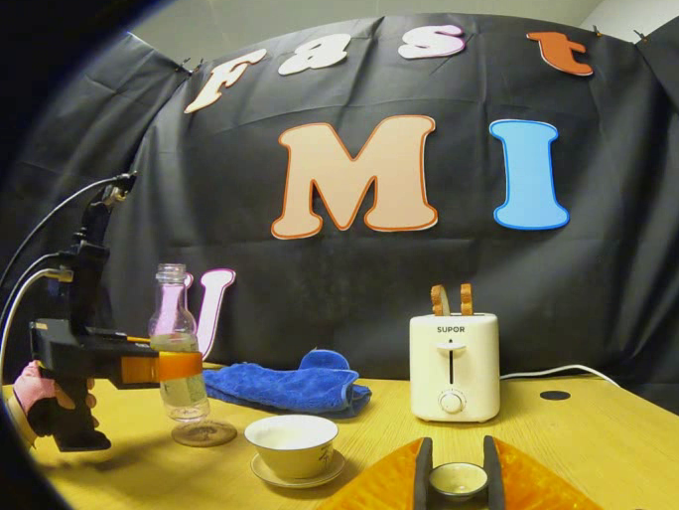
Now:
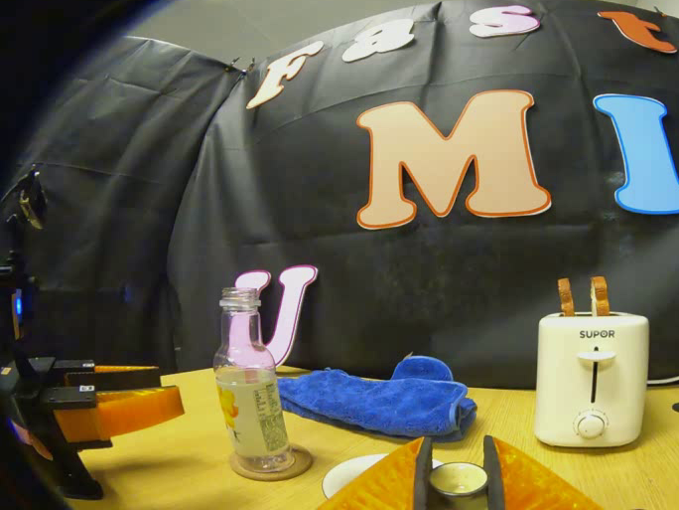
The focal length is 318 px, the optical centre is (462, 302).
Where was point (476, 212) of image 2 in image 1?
[373, 226]
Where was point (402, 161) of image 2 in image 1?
[313, 179]
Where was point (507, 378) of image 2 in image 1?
[399, 371]
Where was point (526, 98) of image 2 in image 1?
[429, 124]
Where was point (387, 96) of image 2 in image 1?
[309, 115]
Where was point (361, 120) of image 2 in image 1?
[283, 138]
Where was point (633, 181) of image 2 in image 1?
[512, 200]
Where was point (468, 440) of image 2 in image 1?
[361, 417]
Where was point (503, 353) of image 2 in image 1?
[394, 349]
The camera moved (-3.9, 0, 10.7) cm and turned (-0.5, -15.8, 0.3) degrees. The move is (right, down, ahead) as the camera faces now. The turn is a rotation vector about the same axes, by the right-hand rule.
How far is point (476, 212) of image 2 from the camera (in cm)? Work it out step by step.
Same point in image 1: (373, 226)
Lens distortion: too large to triangulate
Estimated depth ≈ 59.6 cm
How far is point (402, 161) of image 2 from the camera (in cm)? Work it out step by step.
Same point in image 1: (313, 179)
Lens distortion: too large to triangulate
Estimated depth ≈ 61.6 cm
